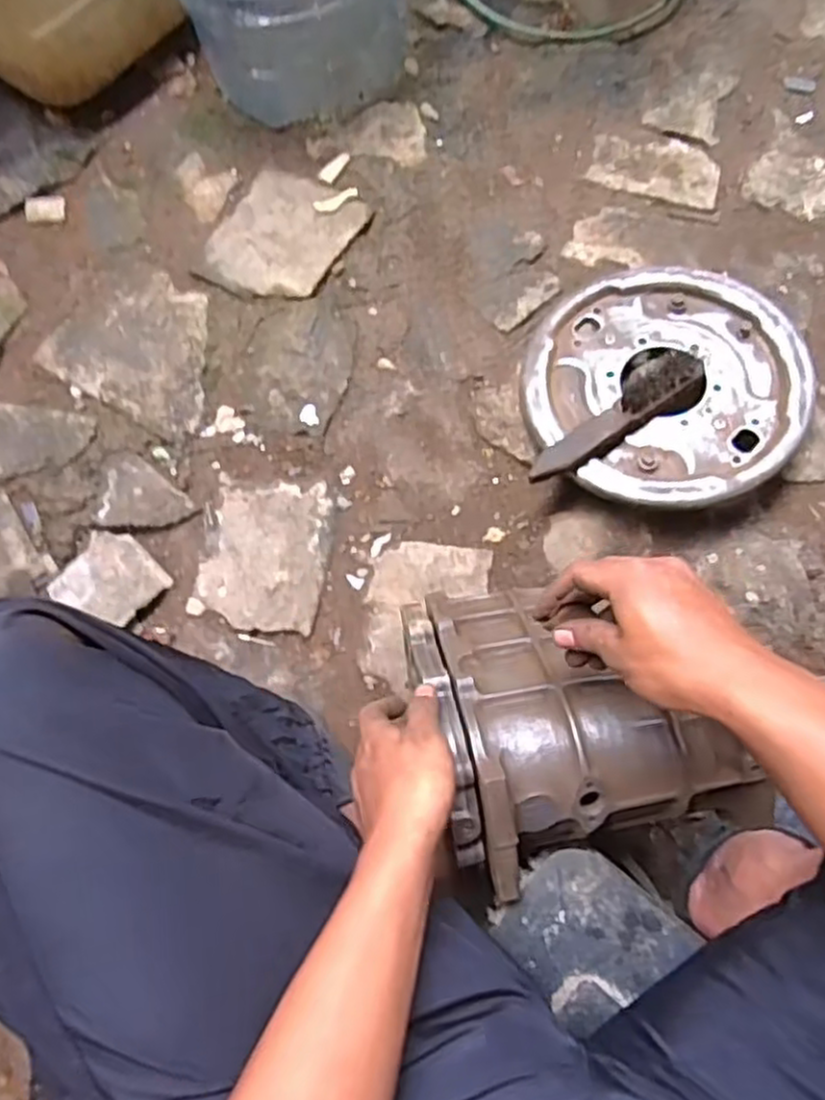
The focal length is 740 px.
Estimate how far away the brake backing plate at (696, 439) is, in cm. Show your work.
Edge pixels: (520, 388), (816, 388)
Physical size ≈ 32.4 cm
Apparent size = 816 - 520 = 296 px
Depth = focal length · physical size / apparent size = 740 · 32.4 / 296 = 81.0 cm
